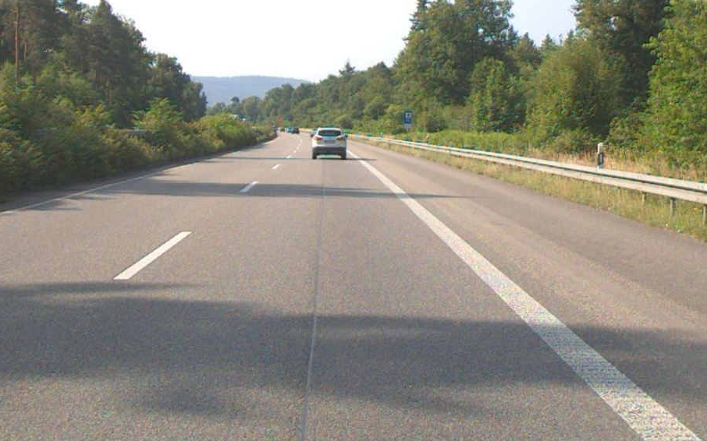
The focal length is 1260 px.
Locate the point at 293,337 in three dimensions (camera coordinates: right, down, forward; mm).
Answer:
(-437, 812, 9274)

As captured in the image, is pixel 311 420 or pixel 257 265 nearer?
pixel 311 420

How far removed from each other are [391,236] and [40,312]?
804 cm

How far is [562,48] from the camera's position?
49.7 metres

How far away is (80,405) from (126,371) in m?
1.00

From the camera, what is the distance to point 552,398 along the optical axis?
24.0ft

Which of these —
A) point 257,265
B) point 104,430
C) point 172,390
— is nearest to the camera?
point 104,430

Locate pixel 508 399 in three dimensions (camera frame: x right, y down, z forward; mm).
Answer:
(882, 965, 7244)

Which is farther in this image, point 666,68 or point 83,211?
point 666,68

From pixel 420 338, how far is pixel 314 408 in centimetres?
246

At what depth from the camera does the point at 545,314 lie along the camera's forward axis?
10.6 metres

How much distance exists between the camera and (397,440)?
6277mm

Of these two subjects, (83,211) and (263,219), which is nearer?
(263,219)

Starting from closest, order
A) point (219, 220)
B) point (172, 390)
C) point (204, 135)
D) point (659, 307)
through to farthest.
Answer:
point (172, 390)
point (659, 307)
point (219, 220)
point (204, 135)

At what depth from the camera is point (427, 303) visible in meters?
11.1

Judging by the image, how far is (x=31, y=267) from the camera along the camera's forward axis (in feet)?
44.6

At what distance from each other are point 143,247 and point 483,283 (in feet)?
16.9

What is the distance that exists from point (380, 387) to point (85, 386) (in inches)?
67.7

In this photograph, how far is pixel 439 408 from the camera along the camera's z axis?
7.05m

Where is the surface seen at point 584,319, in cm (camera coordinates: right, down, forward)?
(188, 76, 1029)

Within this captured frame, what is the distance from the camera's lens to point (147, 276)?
41.5ft

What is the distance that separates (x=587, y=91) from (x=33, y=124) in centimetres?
2422

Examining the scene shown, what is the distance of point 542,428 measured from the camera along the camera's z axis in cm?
659
